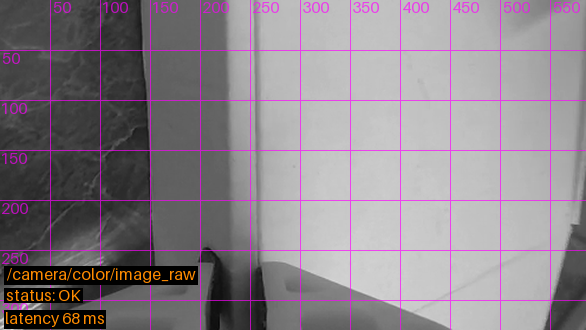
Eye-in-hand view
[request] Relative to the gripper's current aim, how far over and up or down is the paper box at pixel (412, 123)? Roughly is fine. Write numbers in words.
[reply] Right: four centimetres, up: two centimetres
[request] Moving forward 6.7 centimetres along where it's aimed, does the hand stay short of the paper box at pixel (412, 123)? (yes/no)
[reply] No
